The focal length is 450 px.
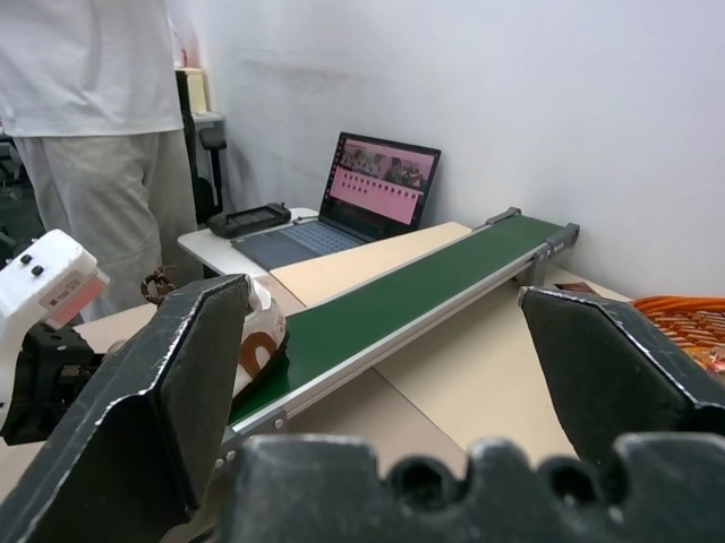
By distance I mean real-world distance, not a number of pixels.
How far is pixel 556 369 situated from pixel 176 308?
0.241 feet

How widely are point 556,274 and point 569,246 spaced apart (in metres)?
0.045

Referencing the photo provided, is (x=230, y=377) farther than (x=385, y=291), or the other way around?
(x=385, y=291)

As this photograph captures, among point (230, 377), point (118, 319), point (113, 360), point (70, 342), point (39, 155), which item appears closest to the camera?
point (113, 360)

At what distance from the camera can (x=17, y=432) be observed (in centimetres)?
24.0

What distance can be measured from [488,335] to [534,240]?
0.175 meters

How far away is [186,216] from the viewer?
106.6 centimetres

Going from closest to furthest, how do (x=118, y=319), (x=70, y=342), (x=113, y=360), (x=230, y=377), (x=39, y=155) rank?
1. (x=113, y=360)
2. (x=230, y=377)
3. (x=70, y=342)
4. (x=118, y=319)
5. (x=39, y=155)

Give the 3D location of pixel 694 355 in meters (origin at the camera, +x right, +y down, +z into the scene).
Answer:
(0.306, 0.077, 0.403)

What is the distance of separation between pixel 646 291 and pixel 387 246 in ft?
1.227

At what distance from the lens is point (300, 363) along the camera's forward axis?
36.9cm

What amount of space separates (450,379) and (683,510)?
0.424m

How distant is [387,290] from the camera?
0.481 m

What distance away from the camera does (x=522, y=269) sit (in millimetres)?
571

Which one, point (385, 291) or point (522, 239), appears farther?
point (522, 239)

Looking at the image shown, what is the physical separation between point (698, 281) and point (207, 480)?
2.113 ft

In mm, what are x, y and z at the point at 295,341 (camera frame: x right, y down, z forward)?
(-56, 62, 397)

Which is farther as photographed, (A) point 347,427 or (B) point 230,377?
(A) point 347,427

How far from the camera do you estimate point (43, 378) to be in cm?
24.3

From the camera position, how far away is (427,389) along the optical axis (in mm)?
439

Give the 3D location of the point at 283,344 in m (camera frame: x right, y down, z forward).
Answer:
(-0.060, 0.059, 0.361)

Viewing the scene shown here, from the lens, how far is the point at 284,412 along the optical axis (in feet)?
1.069

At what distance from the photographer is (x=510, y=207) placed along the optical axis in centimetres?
75.4
